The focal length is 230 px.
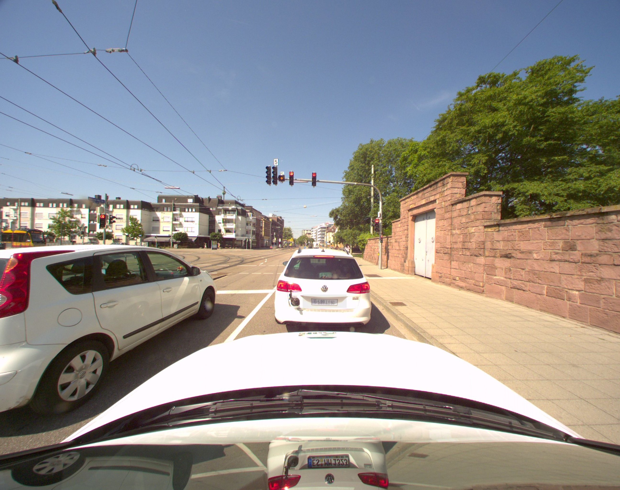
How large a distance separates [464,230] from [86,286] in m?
8.51

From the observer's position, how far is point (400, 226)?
12.6m

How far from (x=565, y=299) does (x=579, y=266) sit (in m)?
0.67

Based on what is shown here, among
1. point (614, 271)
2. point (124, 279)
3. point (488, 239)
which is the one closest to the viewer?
point (124, 279)

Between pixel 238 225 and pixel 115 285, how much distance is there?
71.6 meters

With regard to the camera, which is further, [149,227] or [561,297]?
[149,227]

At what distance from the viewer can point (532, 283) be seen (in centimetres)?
499

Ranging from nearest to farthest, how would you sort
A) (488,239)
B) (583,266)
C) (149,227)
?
1. (583,266)
2. (488,239)
3. (149,227)

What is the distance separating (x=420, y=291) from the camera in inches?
280

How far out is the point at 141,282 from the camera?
3.10 metres

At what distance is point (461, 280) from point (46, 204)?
94336 mm

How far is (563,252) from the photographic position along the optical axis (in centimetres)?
437

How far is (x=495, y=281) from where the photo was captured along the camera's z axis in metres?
6.01

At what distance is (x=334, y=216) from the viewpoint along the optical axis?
90.5 ft

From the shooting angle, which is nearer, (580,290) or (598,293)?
(598,293)

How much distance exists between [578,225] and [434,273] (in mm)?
4961

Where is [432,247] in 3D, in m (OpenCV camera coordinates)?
(4.94, 0.14, 9.69)

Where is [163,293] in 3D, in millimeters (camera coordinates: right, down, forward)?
(-2237, 724, 3434)

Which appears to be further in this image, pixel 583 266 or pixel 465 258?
pixel 465 258

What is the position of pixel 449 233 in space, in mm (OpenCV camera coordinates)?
(4642, -341, 7954)

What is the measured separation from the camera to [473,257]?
268 inches

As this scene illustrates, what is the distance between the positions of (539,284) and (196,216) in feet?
235

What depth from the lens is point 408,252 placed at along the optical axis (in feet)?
38.3
